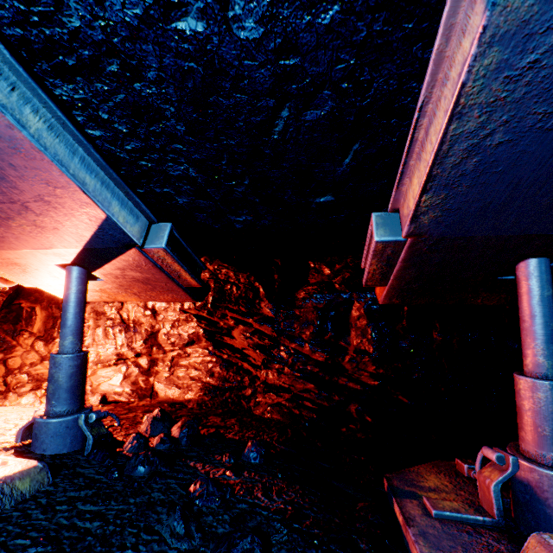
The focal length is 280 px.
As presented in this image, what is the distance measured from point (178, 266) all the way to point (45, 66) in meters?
1.30

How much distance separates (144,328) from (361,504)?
3.98 m

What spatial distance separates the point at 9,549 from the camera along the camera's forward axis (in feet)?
3.89

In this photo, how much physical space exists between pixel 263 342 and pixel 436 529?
117 inches

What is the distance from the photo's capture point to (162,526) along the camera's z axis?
4.62 ft

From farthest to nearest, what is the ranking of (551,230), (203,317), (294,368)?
(203,317)
(294,368)
(551,230)

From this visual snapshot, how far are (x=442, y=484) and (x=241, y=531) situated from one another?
5.21 feet

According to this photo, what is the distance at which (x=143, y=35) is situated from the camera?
1097 millimetres

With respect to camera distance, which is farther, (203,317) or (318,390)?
(203,317)

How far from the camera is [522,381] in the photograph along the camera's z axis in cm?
165

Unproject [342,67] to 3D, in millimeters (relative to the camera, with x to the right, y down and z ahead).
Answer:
(272, -857, 1136)

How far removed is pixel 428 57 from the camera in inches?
42.4

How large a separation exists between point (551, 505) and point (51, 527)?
254 cm

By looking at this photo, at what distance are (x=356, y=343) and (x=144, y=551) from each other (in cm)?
318

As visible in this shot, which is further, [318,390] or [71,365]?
[318,390]

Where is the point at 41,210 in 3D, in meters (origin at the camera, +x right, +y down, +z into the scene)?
(-1.38, -0.39, 1.63)

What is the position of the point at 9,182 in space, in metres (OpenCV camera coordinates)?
(-1.40, -0.49, 1.45)

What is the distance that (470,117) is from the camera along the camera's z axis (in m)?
0.96

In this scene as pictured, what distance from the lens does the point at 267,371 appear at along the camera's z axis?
13.4 ft

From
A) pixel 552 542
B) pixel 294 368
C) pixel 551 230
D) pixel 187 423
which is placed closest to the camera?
pixel 552 542

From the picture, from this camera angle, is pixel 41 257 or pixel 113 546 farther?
pixel 41 257

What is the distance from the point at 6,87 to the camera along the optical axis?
1.11m

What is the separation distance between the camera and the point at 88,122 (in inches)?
55.7
